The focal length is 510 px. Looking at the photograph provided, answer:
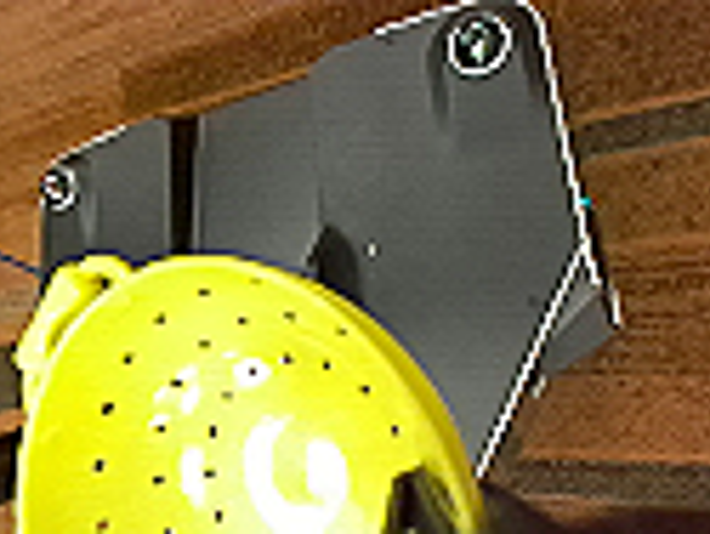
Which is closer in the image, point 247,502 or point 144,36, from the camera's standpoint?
point 247,502

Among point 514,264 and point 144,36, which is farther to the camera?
point 144,36

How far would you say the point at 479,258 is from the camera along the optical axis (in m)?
0.431

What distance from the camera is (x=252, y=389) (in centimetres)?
14.8

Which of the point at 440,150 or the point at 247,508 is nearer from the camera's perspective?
the point at 247,508

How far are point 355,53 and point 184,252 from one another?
29.7 centimetres

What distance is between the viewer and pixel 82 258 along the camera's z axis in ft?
2.120

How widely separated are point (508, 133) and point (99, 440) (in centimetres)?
39.1

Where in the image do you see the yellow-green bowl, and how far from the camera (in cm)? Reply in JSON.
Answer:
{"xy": [230, 411], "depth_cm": 14.9}

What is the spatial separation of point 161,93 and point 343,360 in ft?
2.343

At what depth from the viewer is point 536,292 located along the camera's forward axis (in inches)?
16.02

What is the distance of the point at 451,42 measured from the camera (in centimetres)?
45.8

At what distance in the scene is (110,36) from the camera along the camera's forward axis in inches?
36.38

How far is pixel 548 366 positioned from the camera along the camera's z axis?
1.373 ft

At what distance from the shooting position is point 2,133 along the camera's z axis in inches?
40.43

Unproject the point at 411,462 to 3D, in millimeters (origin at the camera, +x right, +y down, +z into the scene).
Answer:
(14, 49, 128)

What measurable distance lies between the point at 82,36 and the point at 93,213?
495 mm

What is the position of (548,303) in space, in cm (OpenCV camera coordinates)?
(15.2, 2.9, 40.1)
